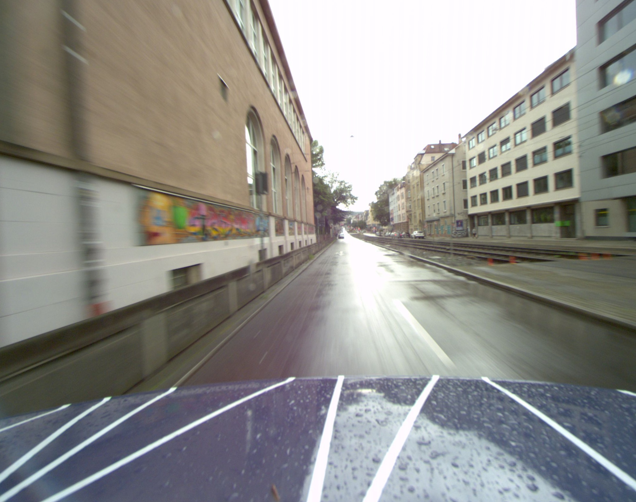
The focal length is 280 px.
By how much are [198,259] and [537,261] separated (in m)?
11.6

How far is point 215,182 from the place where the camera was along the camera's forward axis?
966cm

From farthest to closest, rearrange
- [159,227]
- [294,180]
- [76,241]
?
1. [294,180]
2. [159,227]
3. [76,241]

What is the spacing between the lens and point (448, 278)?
8108mm

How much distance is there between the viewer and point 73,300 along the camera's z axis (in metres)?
4.58

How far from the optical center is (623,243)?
16.2 metres

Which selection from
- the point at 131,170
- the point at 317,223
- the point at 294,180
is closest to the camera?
the point at 131,170

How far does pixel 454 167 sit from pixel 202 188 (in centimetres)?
4779

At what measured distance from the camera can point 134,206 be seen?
5852 mm

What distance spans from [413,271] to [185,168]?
769 cm

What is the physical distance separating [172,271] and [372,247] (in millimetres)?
18203

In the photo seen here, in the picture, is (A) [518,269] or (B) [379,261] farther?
(B) [379,261]

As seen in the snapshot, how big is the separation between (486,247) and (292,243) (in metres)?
14.6

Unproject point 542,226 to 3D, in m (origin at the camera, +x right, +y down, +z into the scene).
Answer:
(23.55, -2.51, 27.19)

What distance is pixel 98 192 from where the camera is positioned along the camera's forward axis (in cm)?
512

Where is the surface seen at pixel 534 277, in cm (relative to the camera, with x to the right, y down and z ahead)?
(581, 71, 706)

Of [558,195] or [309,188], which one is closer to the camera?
[558,195]

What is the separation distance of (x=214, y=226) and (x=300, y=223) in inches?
725

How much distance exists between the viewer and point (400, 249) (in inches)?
787

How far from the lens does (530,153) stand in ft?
92.2

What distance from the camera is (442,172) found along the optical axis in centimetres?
4976

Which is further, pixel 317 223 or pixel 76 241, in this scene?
pixel 317 223

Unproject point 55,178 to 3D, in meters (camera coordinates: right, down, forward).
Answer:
(-3.78, -1.07, 4.38)
